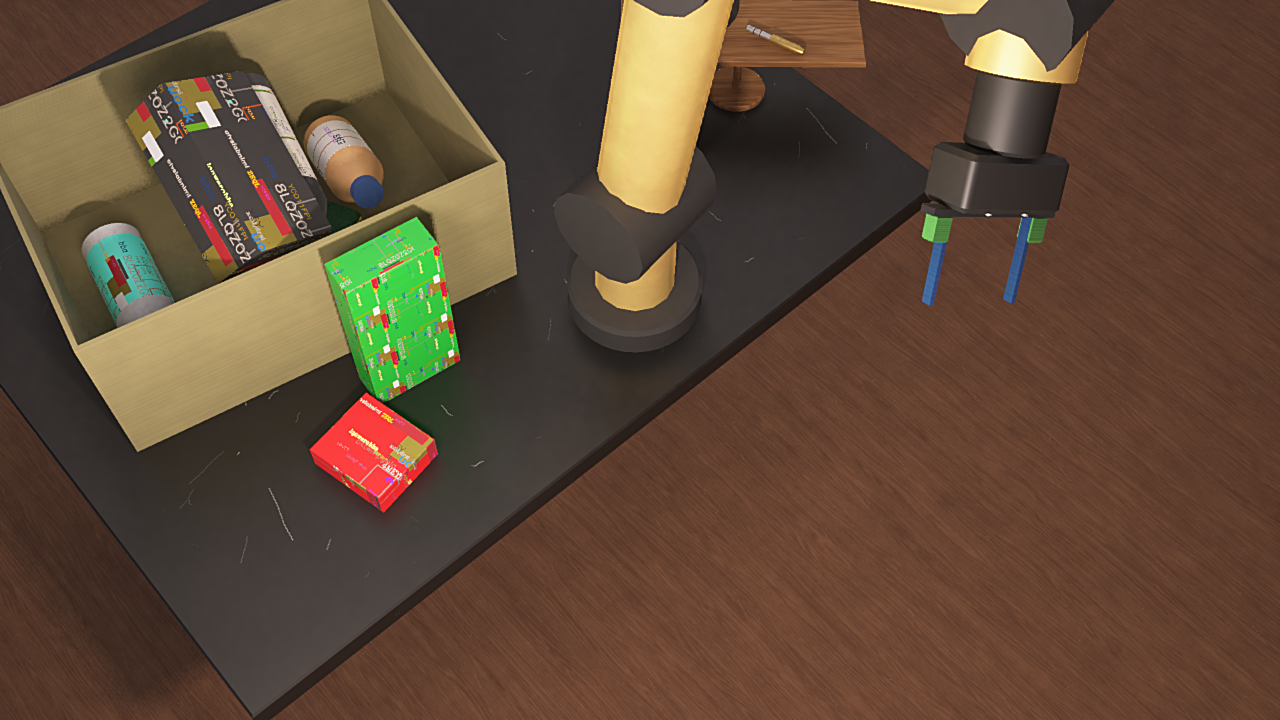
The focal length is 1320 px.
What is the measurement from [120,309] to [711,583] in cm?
92.6

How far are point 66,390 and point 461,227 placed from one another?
41.1 centimetres

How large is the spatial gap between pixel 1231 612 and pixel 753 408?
73.1 cm

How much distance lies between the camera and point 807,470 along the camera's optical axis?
77.25 inches

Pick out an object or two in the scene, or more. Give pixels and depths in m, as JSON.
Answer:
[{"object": "plug", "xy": [777, 40], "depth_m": 1.390}]

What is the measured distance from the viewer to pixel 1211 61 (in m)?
2.434

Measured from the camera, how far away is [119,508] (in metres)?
1.197

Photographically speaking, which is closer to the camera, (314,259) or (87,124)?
(314,259)

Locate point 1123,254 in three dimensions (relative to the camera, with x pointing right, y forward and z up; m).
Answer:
(0.800, 2.189, 0.175)

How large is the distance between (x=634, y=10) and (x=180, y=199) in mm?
471

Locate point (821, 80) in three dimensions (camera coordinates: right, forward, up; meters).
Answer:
(0.329, 2.394, 0.506)

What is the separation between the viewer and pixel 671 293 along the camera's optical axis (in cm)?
129.1

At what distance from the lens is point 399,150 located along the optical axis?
4.686ft

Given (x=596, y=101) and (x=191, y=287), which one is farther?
(x=596, y=101)

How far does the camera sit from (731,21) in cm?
138.4

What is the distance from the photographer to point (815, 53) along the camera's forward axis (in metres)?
1.392

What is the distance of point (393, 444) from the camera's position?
3.950ft

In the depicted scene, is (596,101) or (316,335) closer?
(316,335)
